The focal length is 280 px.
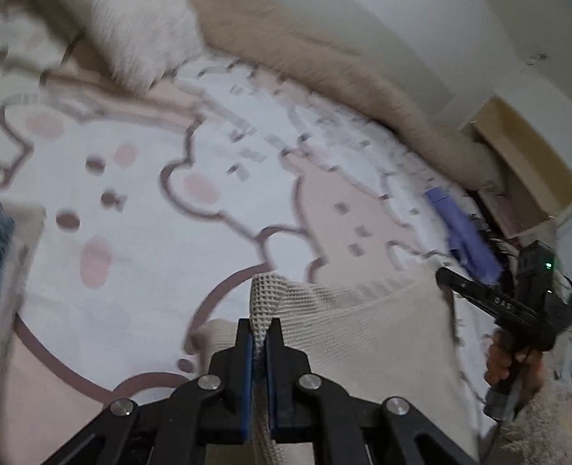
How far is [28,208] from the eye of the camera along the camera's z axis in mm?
152

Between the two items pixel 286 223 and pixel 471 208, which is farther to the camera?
pixel 471 208

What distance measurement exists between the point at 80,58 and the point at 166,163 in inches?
9.78

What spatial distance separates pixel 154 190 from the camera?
27.5 centimetres

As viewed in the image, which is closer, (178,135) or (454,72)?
(178,135)

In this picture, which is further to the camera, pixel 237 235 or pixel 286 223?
pixel 286 223

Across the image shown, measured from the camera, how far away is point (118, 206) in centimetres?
23.7

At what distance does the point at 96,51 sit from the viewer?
280mm

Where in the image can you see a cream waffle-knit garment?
(374, 340)

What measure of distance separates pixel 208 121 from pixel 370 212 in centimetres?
33.4

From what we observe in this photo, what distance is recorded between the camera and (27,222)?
0.472 ft

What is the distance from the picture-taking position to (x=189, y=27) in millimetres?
447

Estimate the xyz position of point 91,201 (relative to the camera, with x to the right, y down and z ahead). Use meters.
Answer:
(-0.184, -0.034, 0.221)

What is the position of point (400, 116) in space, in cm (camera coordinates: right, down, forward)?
(44.3, -44.7, 94.9)

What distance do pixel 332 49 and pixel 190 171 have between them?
30.27 inches

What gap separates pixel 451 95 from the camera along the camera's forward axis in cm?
121.8

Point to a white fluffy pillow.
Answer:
[132, 20]

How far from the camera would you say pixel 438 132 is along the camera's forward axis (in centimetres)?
111.8

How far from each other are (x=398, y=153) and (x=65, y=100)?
1.010 m
